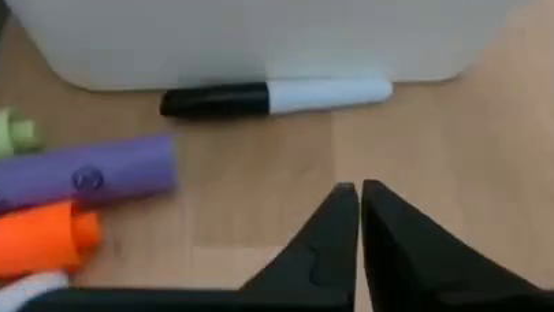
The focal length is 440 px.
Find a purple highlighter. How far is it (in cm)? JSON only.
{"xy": [97, 174], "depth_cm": 13.2}
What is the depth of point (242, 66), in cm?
16.3
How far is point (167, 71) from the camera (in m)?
0.16
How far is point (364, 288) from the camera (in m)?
0.14
